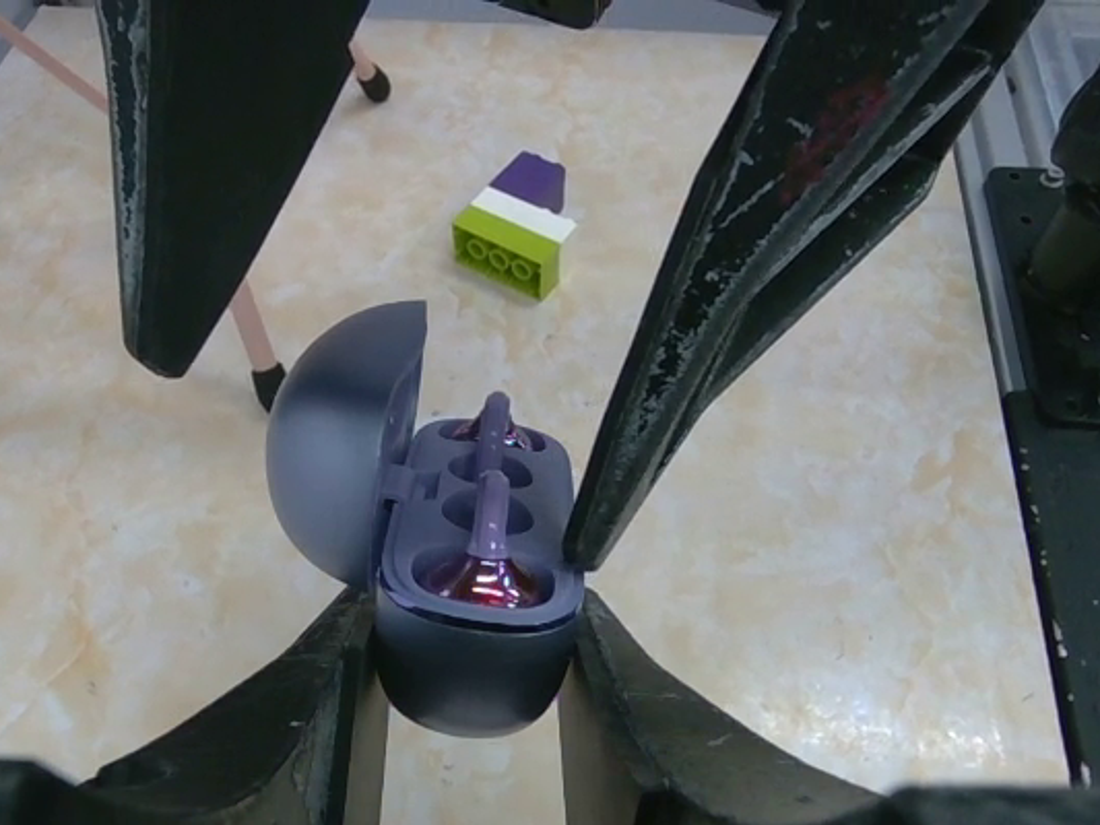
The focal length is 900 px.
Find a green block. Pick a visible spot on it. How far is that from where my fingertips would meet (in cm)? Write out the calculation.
Where the fingertips would meet: pixel (470, 611), depth ≈ 14.9 cm
Green block: pixel (508, 252), depth ≈ 52.3 cm
Forward = object depth - fingertip depth = 52.3 - 14.9 = 37.4 cm
Right of the fingertips ≈ 2.2 cm
Down from the fingertips ≈ -16.1 cm
Distance = √(forward² + right² + down²) = √(37.4² + 2.2² + (-16.1)²) = 40.8 cm
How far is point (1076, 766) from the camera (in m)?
0.380
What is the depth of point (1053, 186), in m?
0.551
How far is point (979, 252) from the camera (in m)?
0.538
